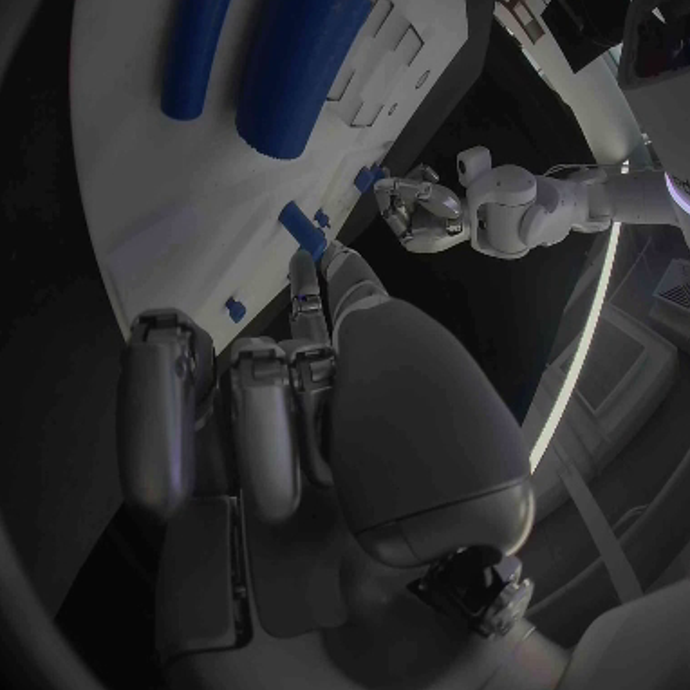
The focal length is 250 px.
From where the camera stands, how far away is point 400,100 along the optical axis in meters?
0.210

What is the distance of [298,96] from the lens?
71 millimetres

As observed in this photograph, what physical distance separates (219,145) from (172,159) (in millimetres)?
26

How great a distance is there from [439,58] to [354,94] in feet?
0.626

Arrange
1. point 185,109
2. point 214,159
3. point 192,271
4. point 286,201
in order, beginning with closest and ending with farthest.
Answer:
point 185,109, point 214,159, point 192,271, point 286,201

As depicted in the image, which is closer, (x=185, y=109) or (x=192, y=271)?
(x=185, y=109)

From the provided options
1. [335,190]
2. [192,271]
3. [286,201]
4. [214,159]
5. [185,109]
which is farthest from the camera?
[335,190]

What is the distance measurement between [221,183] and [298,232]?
7.1cm

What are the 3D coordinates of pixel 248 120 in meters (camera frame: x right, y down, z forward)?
(-0.040, -0.070, 0.076)

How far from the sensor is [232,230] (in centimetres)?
13.1

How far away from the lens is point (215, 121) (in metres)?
0.081

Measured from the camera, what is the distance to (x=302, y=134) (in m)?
0.086

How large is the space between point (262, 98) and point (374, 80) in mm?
99

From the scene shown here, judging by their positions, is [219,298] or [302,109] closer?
[302,109]

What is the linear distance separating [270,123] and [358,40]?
2.98 inches

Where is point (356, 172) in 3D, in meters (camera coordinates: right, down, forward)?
(0.014, -0.183, 0.289)

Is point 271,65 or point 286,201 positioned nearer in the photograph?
point 271,65

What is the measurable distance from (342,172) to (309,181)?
9.6 cm

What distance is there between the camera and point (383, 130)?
0.251 metres

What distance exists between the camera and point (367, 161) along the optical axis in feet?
0.954

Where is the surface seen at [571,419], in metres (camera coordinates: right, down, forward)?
(2.204, 0.664, 1.724)

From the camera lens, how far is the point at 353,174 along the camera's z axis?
0.284 meters

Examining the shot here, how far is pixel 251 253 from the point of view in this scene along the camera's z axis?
176mm
